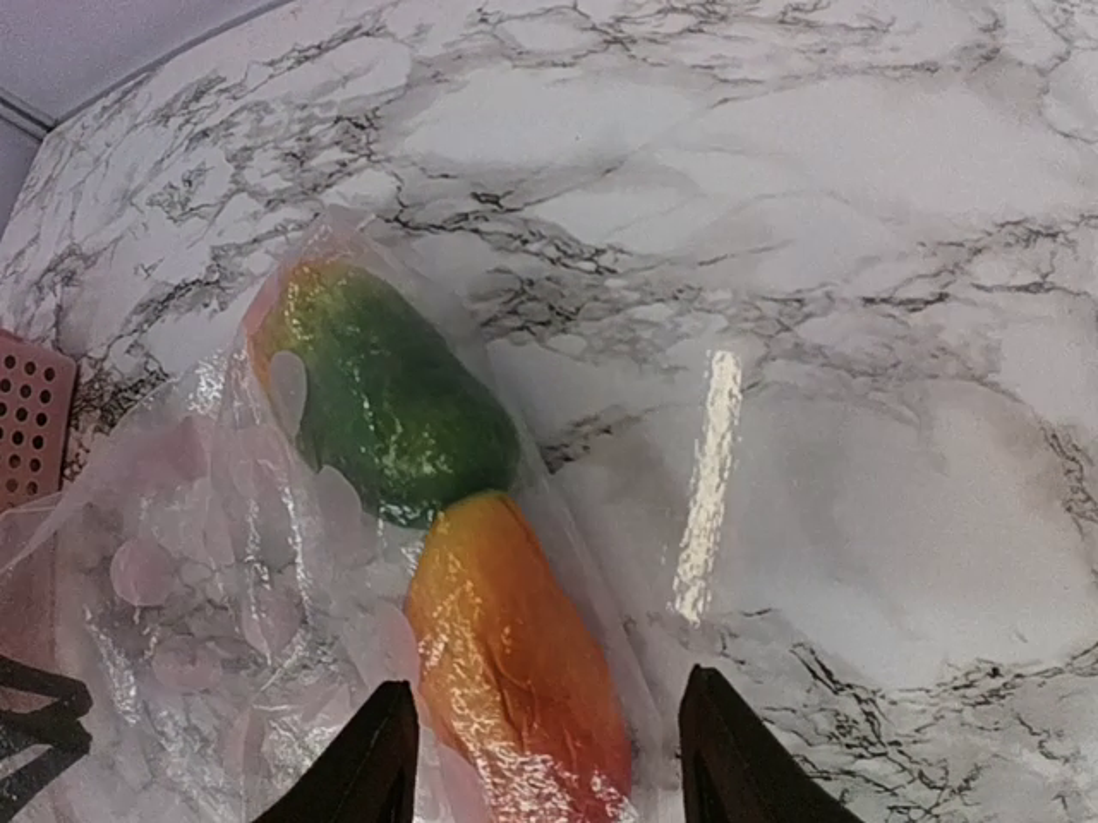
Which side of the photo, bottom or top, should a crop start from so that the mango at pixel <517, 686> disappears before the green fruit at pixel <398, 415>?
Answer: Bottom
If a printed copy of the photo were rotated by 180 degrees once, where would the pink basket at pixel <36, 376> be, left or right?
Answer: Right
